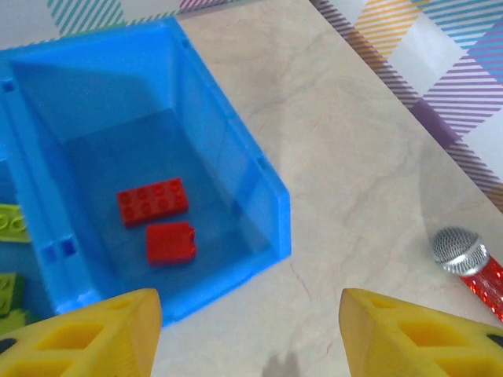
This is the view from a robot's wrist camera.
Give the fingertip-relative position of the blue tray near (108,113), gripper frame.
Left 149 mm; up 1 mm; forward 267 mm
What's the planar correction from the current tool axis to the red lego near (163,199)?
Left 82 mm; down 69 mm
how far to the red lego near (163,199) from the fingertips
Approximately 226 mm
